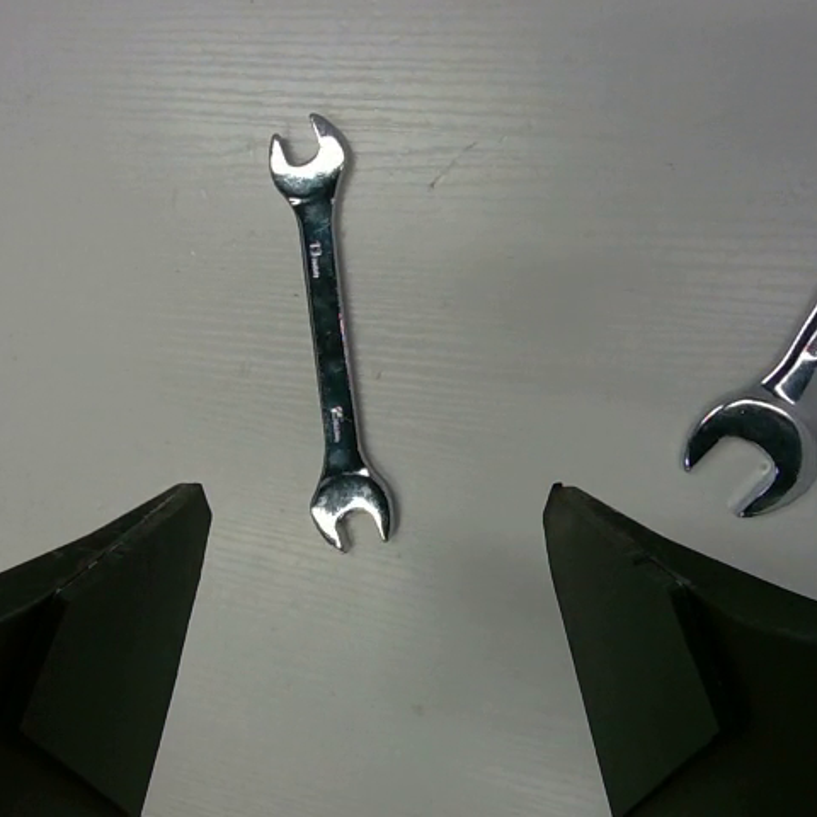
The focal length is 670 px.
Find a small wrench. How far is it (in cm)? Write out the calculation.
Location: (349, 485)
Edge pixels: (309, 163), (351, 511)
Size in pixels = √((351 - 309)² + (511 - 163)²) = 351 px
True size ≈ 12.7 cm
Depth = focal length × true size / size in pixels = 670 × 12.7 / 351 = 24.2 cm
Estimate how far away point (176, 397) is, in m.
0.269
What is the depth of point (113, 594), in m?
0.099
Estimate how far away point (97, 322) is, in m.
0.275
